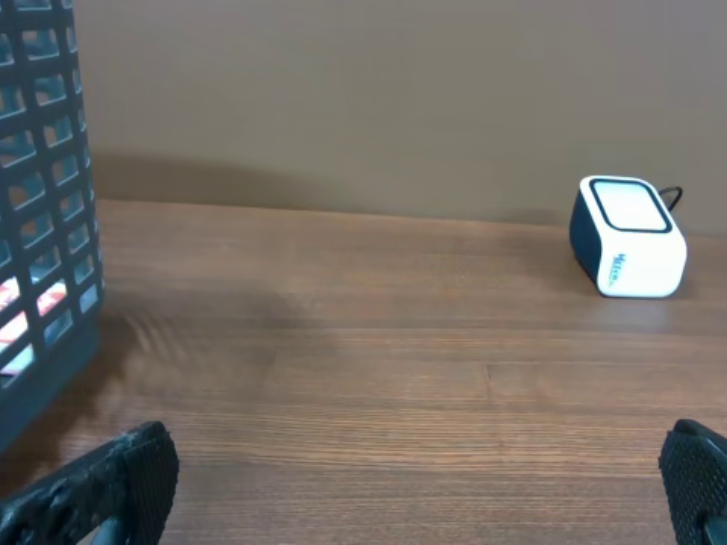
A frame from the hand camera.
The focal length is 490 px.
Q1. Quick one: fingertip distance to the basket @ [18, 258]?
A1. approx. 277 mm

